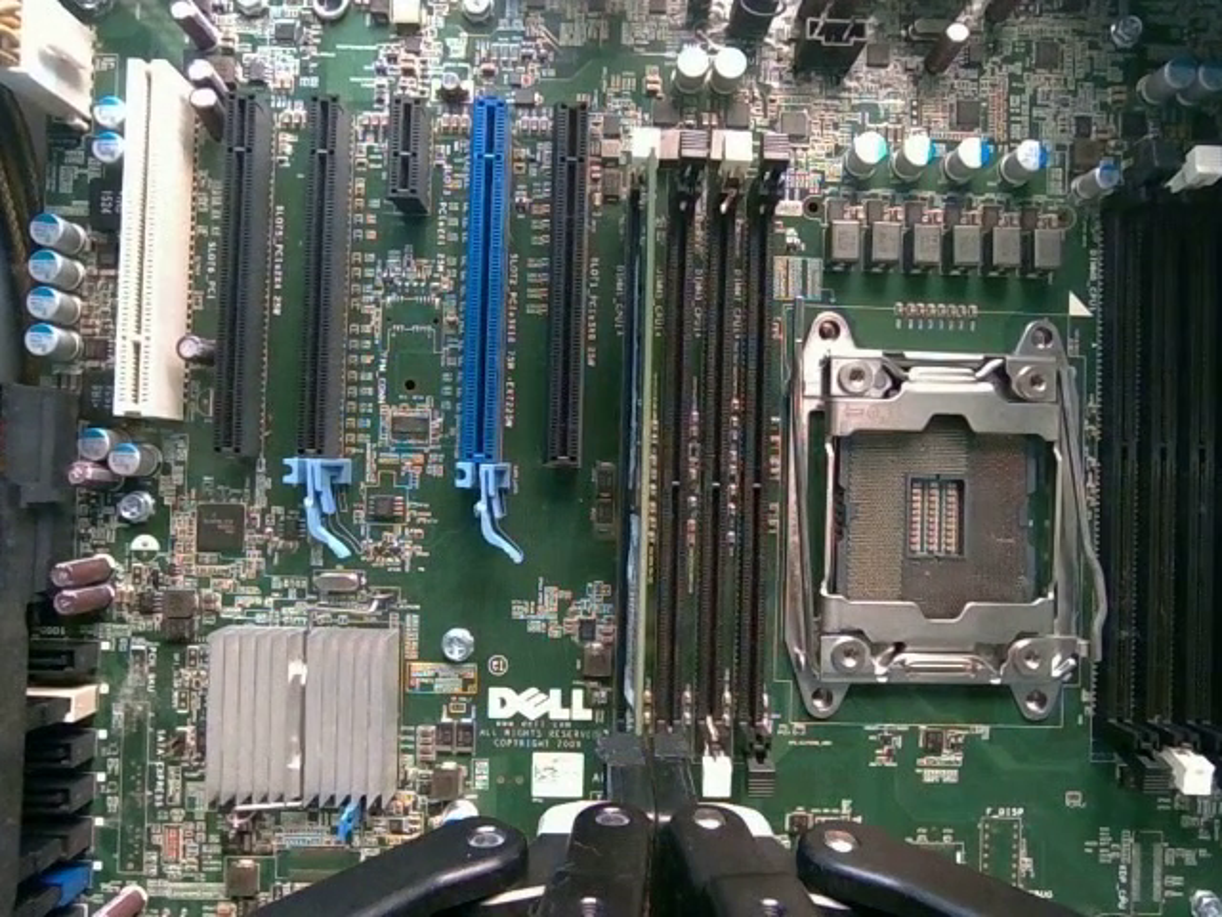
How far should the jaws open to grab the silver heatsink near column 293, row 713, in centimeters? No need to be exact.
5 cm
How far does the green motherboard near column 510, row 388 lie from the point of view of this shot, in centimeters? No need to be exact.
19 cm
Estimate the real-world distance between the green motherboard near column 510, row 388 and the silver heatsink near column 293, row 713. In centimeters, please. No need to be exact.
10 cm
